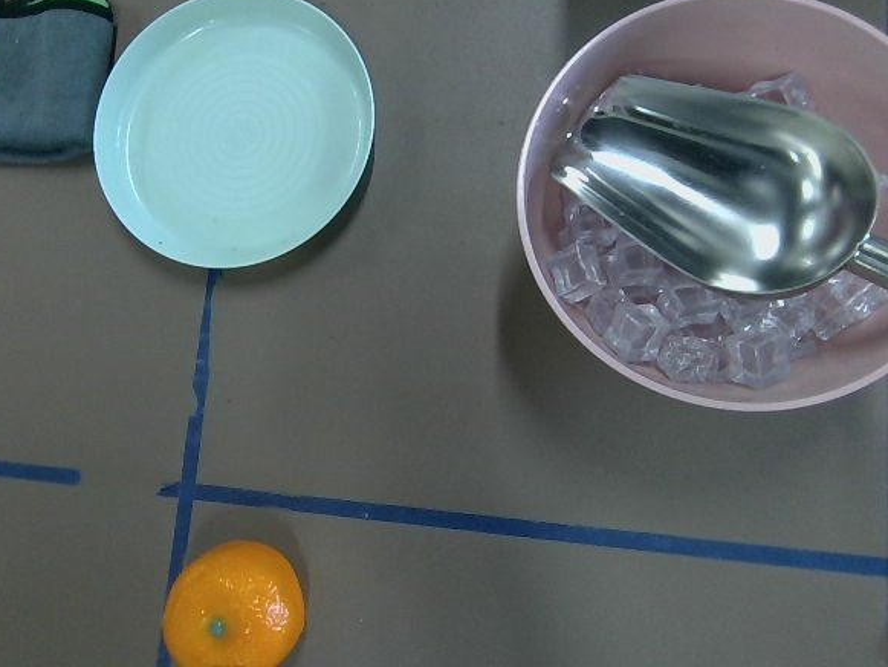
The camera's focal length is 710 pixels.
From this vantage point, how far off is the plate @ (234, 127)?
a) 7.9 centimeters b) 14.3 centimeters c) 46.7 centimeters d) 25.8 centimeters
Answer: c)
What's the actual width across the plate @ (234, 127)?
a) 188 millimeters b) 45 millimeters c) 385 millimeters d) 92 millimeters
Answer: a)
